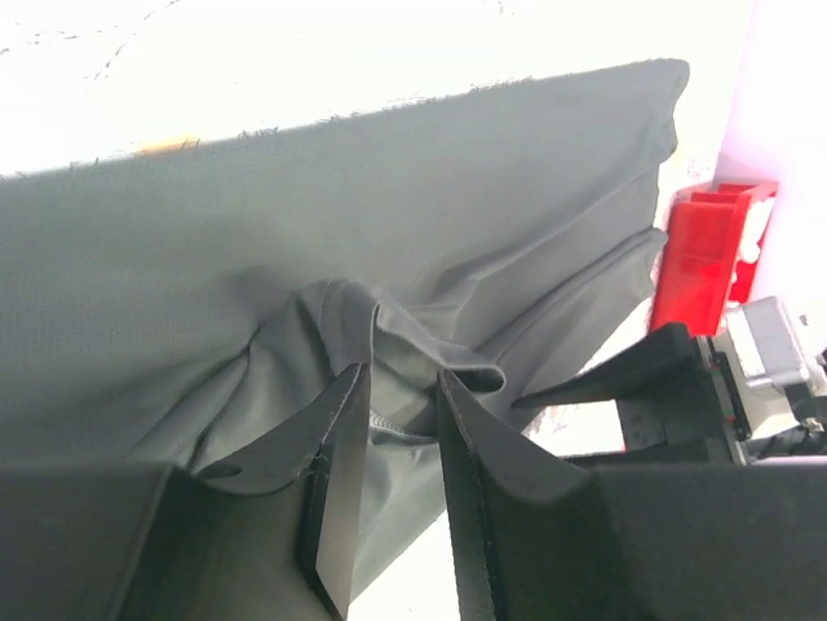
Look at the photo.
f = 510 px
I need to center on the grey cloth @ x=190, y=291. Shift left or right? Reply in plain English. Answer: Measured against the claw, the grey cloth lies left.
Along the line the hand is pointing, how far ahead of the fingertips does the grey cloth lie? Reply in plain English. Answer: The along-axis distance from the fingertips to the grey cloth works out to 2.3 centimeters.
